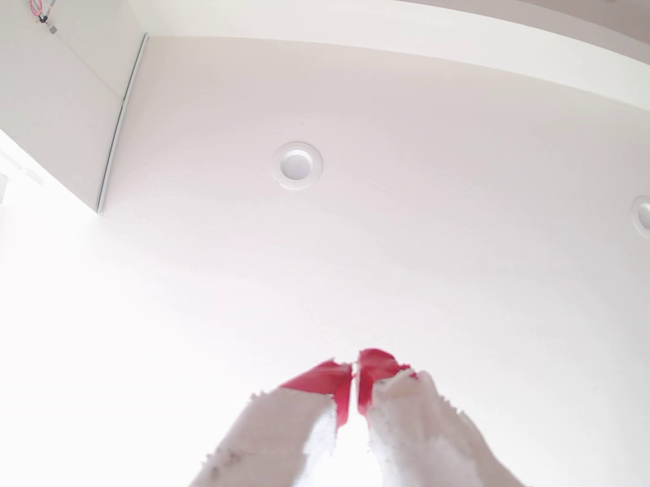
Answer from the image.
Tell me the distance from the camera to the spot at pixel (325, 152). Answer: 1.76 m.
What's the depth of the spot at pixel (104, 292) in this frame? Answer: 1.68 m.
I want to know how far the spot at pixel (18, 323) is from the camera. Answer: 1.66 m.
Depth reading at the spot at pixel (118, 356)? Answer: 1.64 m.
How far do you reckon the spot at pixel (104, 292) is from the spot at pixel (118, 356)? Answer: 0.21 m.
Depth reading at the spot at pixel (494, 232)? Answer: 1.69 m.
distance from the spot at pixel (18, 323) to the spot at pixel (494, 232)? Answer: 1.63 m.
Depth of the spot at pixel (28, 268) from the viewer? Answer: 1.70 m.
